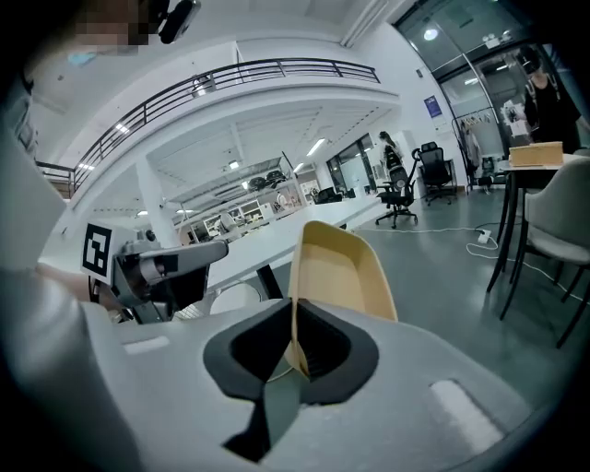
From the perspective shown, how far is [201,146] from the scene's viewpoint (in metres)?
2.211

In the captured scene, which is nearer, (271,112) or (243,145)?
(271,112)

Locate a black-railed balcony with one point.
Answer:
[268,71]

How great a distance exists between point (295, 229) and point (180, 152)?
305.5 centimetres

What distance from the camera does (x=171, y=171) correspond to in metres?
2.433

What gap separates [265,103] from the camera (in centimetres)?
159.1

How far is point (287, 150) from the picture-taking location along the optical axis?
13.618 ft

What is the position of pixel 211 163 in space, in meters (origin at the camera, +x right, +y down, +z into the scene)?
(-2.113, -1.729, 3.073)

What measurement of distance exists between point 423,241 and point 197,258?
1863 mm

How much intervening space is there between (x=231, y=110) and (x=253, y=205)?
4.393 m

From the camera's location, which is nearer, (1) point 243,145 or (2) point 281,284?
(2) point 281,284

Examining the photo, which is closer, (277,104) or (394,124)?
(277,104)

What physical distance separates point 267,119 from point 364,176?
13.201 feet

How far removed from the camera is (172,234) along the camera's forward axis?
162.2 cm

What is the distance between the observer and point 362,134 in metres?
3.826

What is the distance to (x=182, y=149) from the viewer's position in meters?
1.998

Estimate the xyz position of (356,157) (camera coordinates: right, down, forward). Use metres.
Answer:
(2.353, -2.815, 4.707)

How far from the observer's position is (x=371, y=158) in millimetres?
3460
